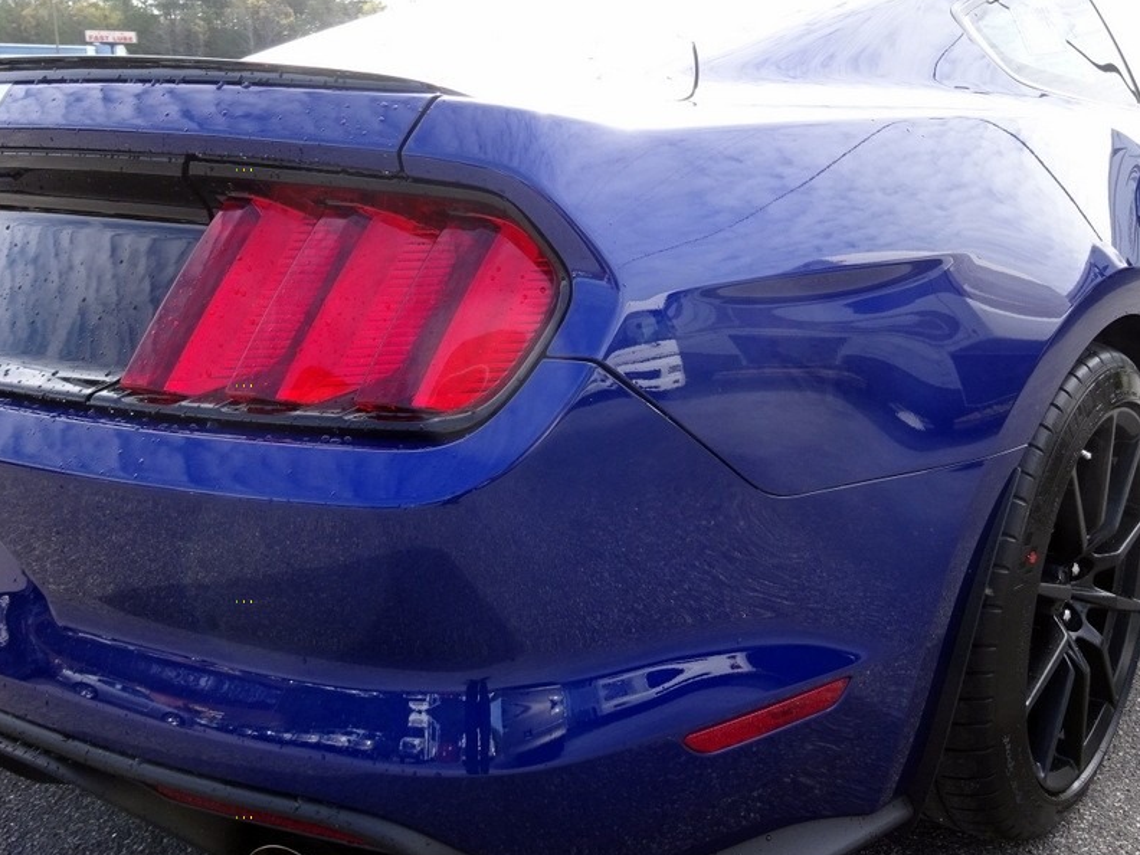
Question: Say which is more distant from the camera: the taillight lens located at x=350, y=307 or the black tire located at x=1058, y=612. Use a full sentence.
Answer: Of the taillight lens located at x=350, y=307 and the black tire located at x=1058, y=612, the more distant from the viewpoint is the black tire.

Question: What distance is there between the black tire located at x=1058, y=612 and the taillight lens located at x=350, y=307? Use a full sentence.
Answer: The distance from the black tire located at x=1058, y=612 to the taillight lens located at x=350, y=307 is 107.8 cm.

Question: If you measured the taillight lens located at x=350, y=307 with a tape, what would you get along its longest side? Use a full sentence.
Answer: Measured end to end, the taillight lens located at x=350, y=307 is approximately 41.5 cm.

